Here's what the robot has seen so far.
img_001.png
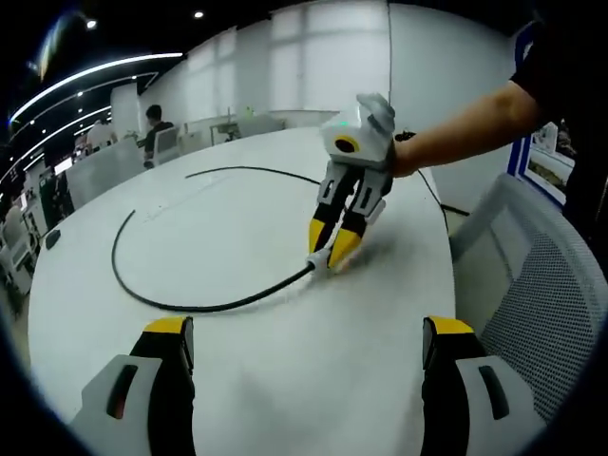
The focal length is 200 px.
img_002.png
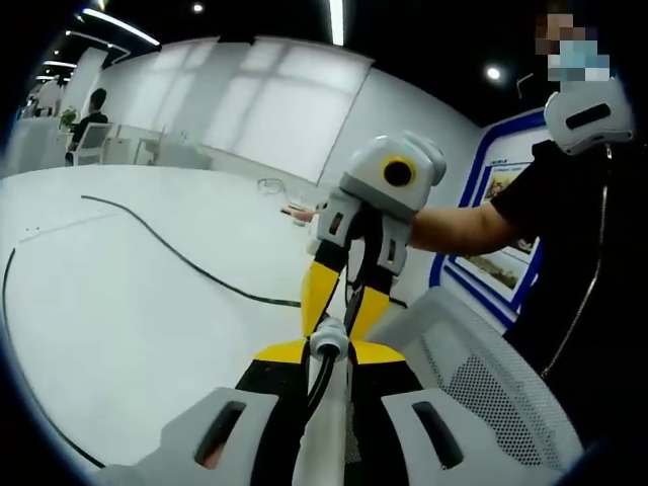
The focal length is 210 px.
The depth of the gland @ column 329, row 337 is 114 millimetres.
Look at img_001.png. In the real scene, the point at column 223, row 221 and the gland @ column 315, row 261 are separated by 214 millimetres, point to point.
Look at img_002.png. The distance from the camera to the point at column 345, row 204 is 183 millimetres.
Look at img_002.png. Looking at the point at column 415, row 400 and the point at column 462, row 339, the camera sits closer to the point at column 415, row 400.
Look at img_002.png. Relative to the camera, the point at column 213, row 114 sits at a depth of 2059 millimetres.
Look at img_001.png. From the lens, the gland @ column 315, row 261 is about 228 millimetres away.
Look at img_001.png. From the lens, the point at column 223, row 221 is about 353 millimetres away.
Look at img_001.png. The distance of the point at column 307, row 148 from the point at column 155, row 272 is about 865 millimetres.
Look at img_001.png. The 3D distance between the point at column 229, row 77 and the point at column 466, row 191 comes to 3791 millimetres.
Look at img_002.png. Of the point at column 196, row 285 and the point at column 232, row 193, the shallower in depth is the point at column 196, row 285.
